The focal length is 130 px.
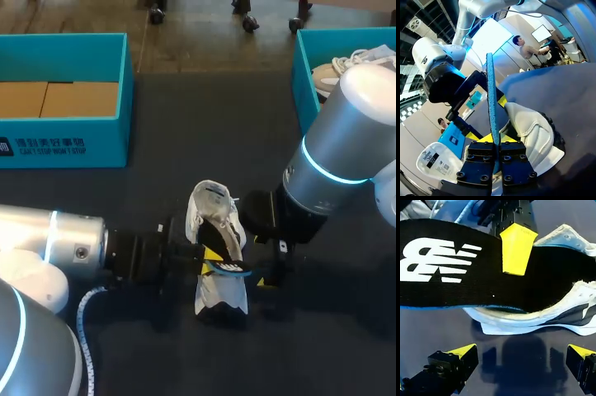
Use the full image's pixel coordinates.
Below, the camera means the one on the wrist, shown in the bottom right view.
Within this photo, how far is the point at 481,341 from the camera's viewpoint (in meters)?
0.193

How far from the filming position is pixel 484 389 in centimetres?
16.8

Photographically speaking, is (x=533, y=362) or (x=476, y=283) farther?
(x=533, y=362)

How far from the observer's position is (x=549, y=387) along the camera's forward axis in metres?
0.147

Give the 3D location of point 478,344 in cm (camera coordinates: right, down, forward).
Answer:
(-3.4, 7.5, 19.3)

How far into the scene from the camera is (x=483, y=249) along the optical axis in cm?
8.6

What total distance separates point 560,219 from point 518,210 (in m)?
0.248

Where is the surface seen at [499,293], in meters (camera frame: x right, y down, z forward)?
(0.001, -0.003, 0.092)

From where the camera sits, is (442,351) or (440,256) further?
(442,351)

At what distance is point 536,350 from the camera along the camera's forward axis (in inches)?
6.74

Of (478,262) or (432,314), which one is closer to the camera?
(478,262)

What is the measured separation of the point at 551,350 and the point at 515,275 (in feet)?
0.447

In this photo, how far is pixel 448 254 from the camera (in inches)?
2.87

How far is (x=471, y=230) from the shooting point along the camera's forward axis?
81mm

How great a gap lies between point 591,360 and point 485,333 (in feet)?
0.539

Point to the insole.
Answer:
(438, 268)

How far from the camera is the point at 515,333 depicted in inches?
7.06

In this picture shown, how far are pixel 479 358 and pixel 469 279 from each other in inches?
6.02
